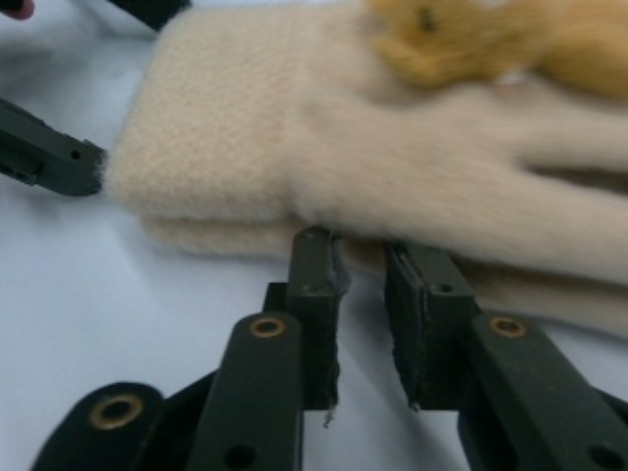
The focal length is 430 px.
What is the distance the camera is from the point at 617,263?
9.1 cm

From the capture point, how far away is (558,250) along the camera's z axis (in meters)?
0.092

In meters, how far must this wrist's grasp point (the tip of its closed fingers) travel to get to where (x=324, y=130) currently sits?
0.035

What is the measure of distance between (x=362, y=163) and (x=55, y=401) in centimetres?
10.7

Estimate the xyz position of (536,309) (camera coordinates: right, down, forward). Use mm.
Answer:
(49, 16, 92)

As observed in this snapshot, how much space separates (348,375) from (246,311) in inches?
1.41

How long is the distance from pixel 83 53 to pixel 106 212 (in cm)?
10.5

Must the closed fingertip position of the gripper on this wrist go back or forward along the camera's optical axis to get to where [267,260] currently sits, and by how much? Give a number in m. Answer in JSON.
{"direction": "forward", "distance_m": 0.024}

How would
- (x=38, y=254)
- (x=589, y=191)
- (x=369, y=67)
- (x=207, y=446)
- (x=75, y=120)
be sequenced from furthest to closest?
(x=75, y=120) > (x=38, y=254) > (x=369, y=67) > (x=589, y=191) > (x=207, y=446)

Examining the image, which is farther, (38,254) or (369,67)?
(38,254)

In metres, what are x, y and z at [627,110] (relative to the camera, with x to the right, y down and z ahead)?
(0.078, -0.031, 0.103)

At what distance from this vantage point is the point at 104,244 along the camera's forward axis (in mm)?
147

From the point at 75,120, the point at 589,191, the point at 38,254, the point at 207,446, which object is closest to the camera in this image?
the point at 207,446

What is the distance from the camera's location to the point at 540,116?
0.105 meters

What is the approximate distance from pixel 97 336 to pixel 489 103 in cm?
12.9

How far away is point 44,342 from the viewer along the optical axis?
5.12 inches

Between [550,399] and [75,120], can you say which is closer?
[550,399]

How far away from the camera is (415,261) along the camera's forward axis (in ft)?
0.267

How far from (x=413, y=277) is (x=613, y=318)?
2.49 inches

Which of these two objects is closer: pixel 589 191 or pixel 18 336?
pixel 589 191

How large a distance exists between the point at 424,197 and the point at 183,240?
0.268 ft

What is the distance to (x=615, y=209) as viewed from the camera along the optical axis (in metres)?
0.093

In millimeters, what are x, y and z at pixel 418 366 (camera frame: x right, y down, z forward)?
(18, 23, 74)

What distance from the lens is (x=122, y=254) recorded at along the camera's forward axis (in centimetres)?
14.4

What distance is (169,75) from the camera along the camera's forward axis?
136mm

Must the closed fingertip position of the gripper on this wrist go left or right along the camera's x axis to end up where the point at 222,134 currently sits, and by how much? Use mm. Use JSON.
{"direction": "left", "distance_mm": 37}

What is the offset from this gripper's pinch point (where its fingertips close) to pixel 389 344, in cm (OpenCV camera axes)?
(0.9, 2.3, 0.4)
